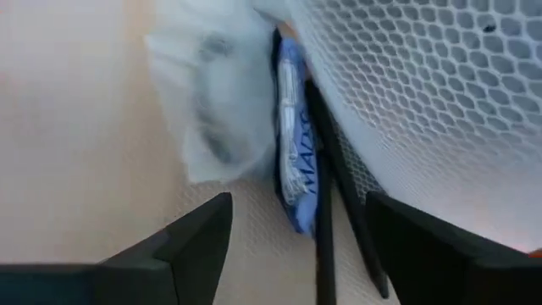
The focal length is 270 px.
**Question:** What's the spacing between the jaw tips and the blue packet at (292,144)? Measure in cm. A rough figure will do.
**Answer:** ~3 centimetres

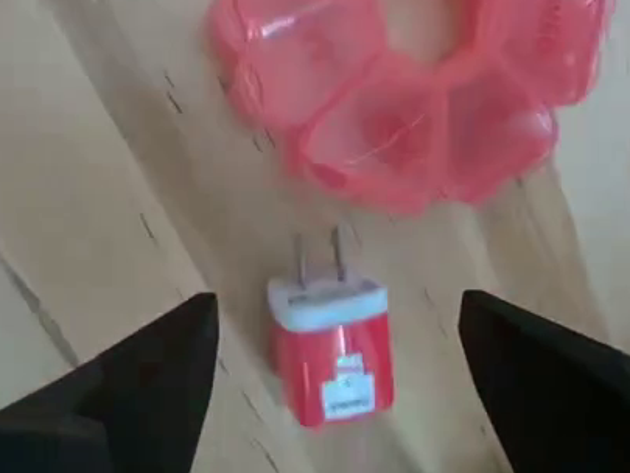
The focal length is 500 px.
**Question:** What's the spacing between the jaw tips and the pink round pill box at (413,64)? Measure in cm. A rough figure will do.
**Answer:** ~8 centimetres

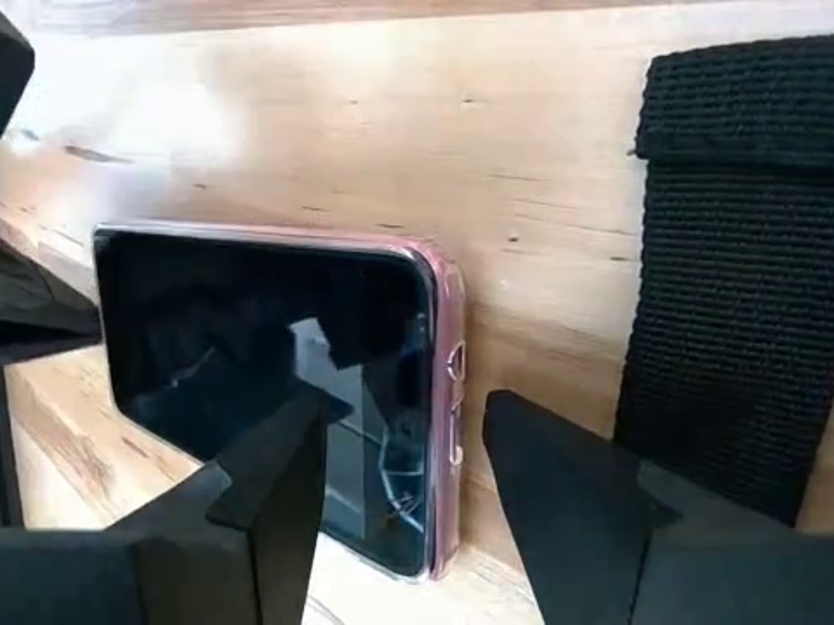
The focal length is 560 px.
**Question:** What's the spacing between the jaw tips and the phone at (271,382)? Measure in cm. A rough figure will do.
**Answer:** ~4 centimetres

